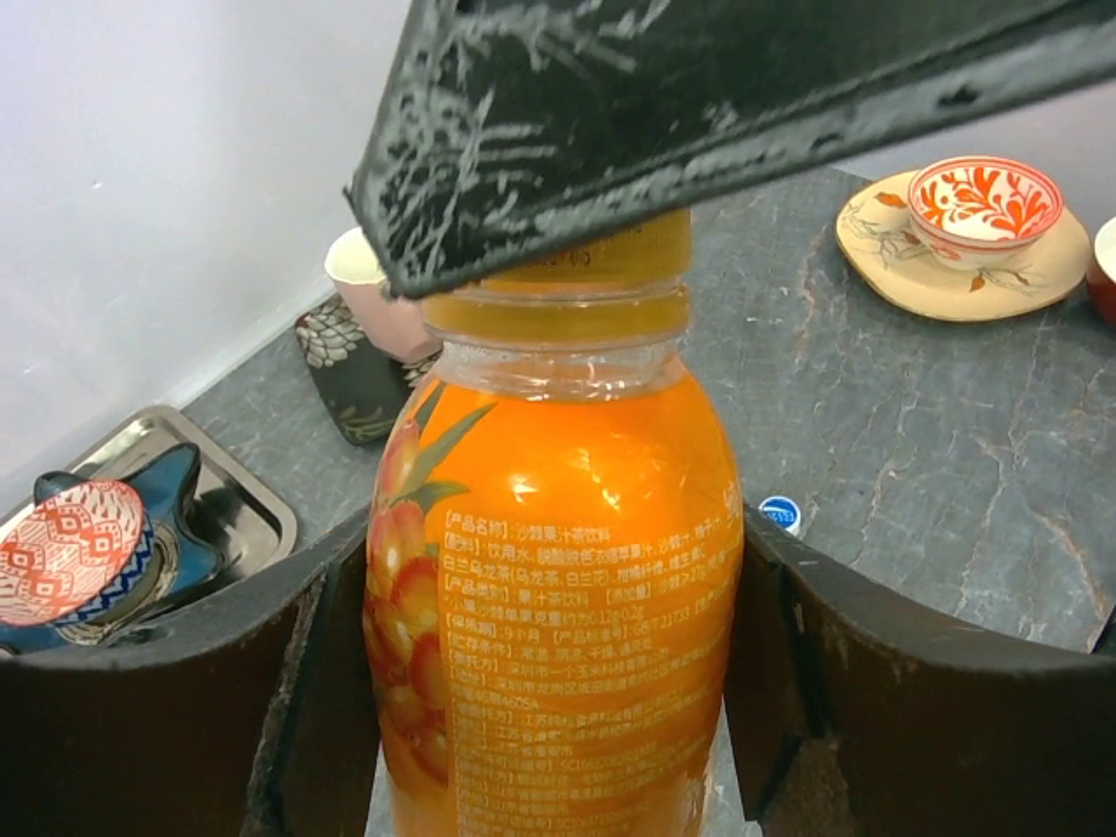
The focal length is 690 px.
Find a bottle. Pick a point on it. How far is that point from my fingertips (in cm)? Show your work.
Where the fingertips would meet: pixel (560, 506), depth ≈ 14.9 cm
Bottle: pixel (555, 532), depth ≈ 8.7 cm
Ahead = object depth - fingertip depth = 8.7 - 14.9 = -6.2 cm
Right of the fingertips ≈ 0.0 cm
Down from the fingertips ≈ -0.4 cm
Total distance = √(ahead² + right² + down²) = √((-6.2)² + 0.0² + (-0.4)²) = 6.2 cm
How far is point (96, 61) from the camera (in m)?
0.513
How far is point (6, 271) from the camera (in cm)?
53.1
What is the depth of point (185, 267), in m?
0.632
